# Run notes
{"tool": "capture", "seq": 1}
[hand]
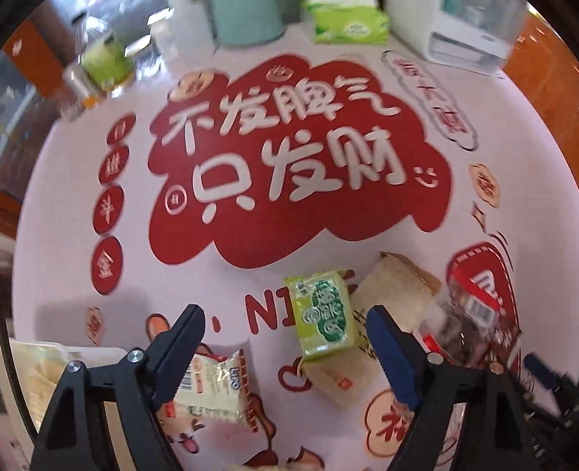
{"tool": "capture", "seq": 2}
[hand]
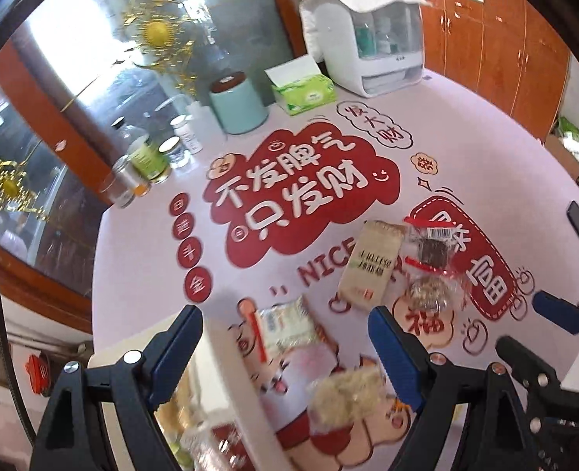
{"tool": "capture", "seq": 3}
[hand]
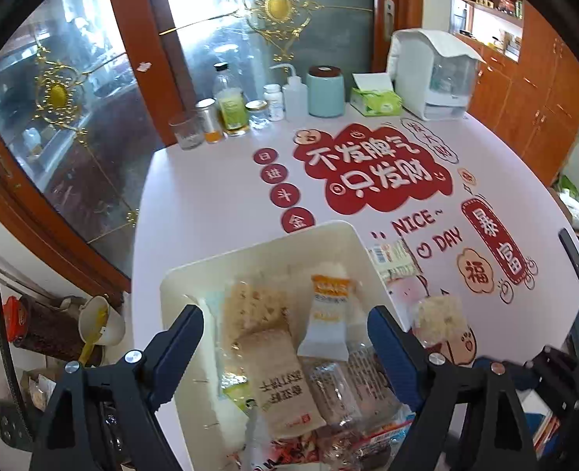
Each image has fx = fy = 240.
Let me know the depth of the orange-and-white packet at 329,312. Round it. 26cm
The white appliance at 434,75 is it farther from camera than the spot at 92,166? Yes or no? no
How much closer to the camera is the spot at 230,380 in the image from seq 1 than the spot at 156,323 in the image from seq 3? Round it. 16cm
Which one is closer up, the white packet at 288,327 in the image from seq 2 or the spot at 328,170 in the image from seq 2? the white packet at 288,327 in the image from seq 2
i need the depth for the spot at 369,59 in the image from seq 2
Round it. 40cm
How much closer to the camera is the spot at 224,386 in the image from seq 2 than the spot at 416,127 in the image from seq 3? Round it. 38cm
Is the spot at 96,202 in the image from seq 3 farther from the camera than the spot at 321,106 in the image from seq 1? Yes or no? yes
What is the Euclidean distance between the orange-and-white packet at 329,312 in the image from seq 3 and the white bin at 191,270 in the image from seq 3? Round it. 17cm
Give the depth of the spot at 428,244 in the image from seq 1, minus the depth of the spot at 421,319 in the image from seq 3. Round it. -7cm
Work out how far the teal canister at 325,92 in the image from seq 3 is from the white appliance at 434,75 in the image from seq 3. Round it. 33cm
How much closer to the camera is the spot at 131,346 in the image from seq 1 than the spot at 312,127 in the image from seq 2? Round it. 31cm
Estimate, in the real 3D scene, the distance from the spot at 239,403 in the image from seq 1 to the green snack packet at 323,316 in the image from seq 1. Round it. 9cm
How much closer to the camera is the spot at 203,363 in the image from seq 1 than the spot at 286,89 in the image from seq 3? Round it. 36cm
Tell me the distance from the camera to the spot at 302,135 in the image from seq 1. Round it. 23cm
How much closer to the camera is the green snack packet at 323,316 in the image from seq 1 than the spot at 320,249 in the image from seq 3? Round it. 16cm
